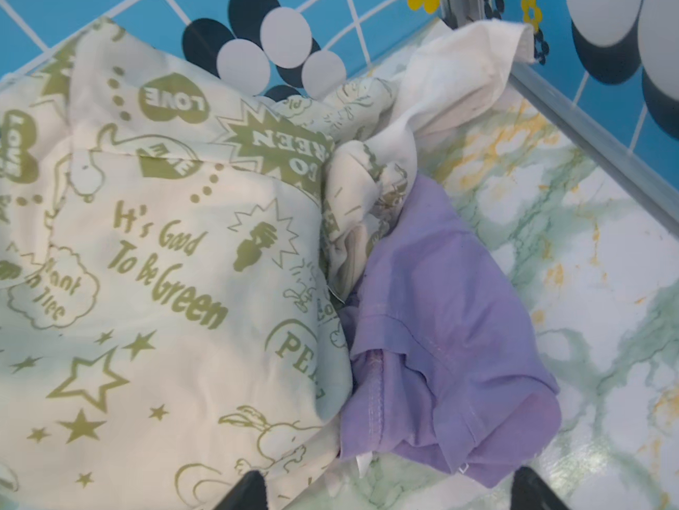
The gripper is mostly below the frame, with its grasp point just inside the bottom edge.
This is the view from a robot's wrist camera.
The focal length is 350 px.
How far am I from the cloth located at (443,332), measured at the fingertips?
About 126mm
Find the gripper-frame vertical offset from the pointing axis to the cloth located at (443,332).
Down: 31mm
